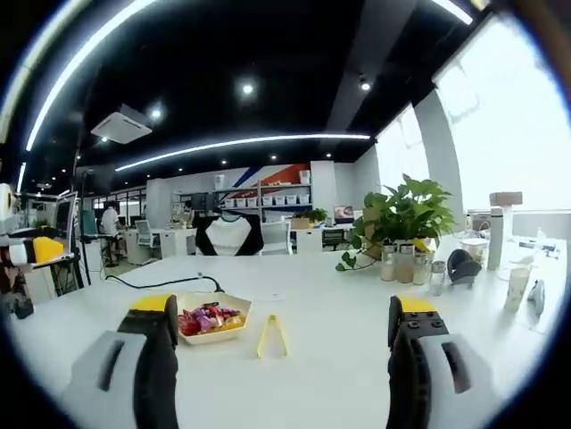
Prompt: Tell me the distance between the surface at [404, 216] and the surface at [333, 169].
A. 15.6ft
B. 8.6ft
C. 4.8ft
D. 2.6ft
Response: A

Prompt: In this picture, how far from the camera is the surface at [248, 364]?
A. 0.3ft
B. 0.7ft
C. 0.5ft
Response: B

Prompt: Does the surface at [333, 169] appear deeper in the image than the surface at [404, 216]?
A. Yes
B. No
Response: A

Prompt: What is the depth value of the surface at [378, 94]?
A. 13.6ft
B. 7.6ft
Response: B

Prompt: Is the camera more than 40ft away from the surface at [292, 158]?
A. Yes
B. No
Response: B

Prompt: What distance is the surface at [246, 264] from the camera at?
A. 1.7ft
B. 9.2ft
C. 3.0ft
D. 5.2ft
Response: C

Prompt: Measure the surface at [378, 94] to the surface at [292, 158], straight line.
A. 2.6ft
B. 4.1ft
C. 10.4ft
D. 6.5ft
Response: C

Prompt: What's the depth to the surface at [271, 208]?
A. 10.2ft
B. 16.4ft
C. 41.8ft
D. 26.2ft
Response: B

